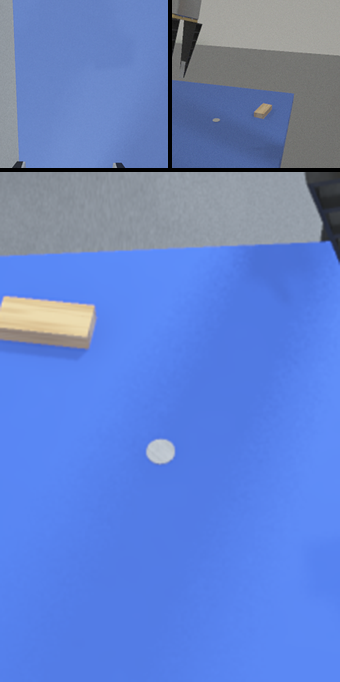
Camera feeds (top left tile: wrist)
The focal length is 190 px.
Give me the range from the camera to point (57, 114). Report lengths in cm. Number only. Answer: 29.8
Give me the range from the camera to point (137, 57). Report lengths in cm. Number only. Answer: 27.0
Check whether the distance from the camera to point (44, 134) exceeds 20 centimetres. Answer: Yep.
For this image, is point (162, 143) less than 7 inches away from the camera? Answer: Nope.
